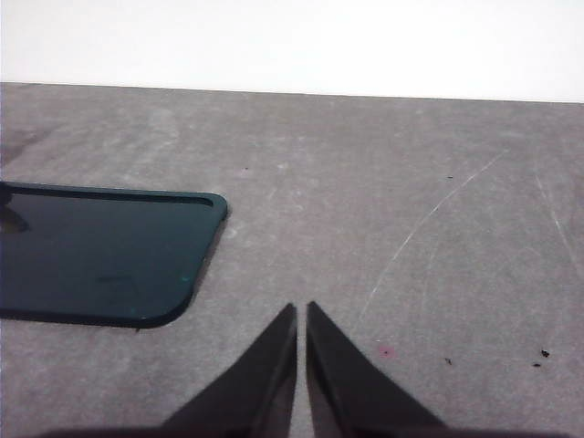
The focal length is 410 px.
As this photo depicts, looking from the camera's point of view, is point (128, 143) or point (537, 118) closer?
point (128, 143)

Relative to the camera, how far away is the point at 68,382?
0.233 meters

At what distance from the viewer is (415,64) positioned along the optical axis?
653 millimetres

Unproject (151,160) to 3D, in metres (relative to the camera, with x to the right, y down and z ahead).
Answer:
(-0.170, -0.067, 0.476)

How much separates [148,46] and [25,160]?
11.80 inches

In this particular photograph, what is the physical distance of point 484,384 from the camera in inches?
9.29

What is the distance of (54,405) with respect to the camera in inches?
8.70

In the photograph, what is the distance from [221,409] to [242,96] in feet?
2.164

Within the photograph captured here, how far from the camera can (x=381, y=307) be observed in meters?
0.286

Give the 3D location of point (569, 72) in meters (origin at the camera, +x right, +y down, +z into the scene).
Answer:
(0.421, -0.226, 0.641)

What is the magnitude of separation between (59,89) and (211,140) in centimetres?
34.7

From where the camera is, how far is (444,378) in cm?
23.9

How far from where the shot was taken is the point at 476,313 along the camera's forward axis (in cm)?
28.3

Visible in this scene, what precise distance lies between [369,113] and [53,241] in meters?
0.452

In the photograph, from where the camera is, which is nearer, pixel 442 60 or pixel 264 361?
pixel 264 361

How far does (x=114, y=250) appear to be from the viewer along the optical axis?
0.329 metres

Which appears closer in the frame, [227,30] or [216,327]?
[216,327]

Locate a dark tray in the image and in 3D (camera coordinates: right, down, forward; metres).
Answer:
(100, 255), at (-0.155, 0.030, 0.323)
